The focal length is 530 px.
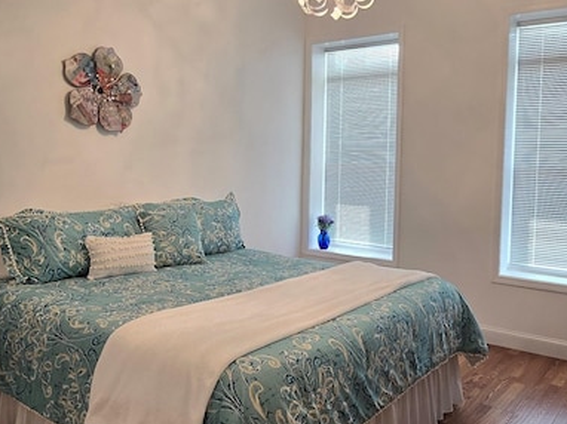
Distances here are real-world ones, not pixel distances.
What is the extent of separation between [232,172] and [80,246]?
1.71 meters

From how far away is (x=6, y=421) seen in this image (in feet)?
8.41

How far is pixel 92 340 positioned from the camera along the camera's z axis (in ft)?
6.88

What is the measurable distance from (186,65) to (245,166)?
3.32 ft

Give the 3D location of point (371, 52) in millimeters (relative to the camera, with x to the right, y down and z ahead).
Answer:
(813, -1472, 4800)

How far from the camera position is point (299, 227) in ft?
17.0

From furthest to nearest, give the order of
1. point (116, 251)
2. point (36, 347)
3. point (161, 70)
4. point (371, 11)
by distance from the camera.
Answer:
point (371, 11) → point (161, 70) → point (116, 251) → point (36, 347)

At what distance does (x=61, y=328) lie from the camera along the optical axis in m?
2.23

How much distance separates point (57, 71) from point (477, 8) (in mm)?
3105

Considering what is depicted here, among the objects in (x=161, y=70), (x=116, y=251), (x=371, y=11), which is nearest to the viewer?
(x=116, y=251)

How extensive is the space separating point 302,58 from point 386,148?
122cm

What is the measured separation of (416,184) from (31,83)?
9.82 feet

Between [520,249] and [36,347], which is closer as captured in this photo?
[36,347]

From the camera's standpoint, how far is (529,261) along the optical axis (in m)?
4.15

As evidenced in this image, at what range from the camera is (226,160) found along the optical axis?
4.40 meters

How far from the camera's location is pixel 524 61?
4.02m

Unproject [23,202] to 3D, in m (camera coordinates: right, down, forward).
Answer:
(-1.54, -0.06, 3.14)

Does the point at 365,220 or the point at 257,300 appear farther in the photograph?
the point at 365,220

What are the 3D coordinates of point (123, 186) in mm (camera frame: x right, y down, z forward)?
(-1105, -184, 3670)

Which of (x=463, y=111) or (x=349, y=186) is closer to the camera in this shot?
(x=463, y=111)

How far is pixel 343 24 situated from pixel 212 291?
3110 millimetres

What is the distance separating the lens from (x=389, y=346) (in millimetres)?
2369

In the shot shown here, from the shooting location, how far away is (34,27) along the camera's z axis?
10.2 feet
